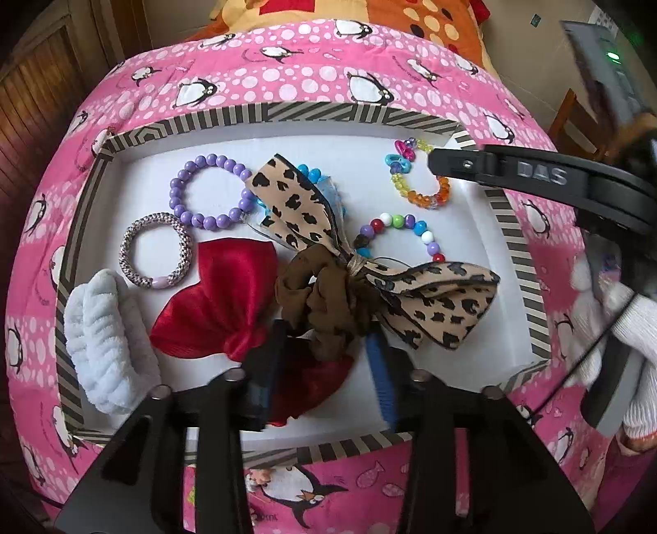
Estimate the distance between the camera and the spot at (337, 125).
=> 19.0 cm.
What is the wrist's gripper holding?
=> Nothing clearly visible
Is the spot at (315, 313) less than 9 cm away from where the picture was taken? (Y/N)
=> N.
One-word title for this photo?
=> Accessories
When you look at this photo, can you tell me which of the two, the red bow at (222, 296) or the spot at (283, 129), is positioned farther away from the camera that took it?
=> The spot at (283, 129).
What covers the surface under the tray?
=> A pink penguin-print cloth
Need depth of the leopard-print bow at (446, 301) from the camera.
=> 11.0 cm.
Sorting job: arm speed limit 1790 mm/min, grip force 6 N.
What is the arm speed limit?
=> The arm speed limit is 1790 mm/min.
